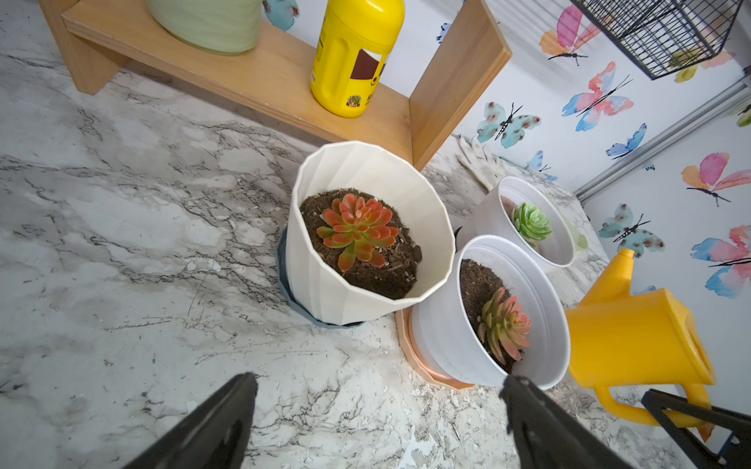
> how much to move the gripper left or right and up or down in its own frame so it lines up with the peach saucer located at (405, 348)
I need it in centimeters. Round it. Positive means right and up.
(3, -14)
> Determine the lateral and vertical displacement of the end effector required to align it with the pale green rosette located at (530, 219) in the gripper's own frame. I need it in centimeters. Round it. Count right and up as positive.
(20, -5)
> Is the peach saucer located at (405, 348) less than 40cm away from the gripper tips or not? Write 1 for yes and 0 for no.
1
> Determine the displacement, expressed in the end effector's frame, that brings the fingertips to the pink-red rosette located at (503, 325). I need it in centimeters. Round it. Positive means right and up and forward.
(11, -9, 12)
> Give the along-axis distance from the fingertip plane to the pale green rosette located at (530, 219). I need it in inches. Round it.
10
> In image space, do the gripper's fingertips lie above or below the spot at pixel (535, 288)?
below
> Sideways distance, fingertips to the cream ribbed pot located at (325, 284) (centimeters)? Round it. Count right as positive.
-3
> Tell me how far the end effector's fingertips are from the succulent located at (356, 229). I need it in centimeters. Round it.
13
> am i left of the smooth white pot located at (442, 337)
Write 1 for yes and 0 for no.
1
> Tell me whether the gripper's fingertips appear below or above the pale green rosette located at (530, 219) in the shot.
below
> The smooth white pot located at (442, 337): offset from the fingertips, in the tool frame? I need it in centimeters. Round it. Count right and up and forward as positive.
(6, -9, 11)
